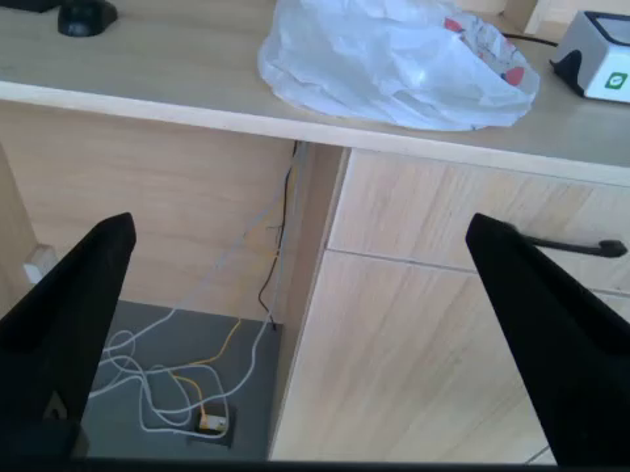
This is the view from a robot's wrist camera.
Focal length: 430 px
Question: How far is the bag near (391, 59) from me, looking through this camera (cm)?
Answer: 32.8 cm

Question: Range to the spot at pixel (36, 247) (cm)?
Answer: 112.7 cm

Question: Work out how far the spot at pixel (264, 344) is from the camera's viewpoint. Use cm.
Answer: 126.8 cm

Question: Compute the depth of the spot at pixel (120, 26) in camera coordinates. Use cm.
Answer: 50.8 cm

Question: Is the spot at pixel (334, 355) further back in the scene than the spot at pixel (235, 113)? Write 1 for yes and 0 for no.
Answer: 1

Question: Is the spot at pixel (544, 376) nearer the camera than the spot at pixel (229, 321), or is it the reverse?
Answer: The spot at pixel (544, 376)

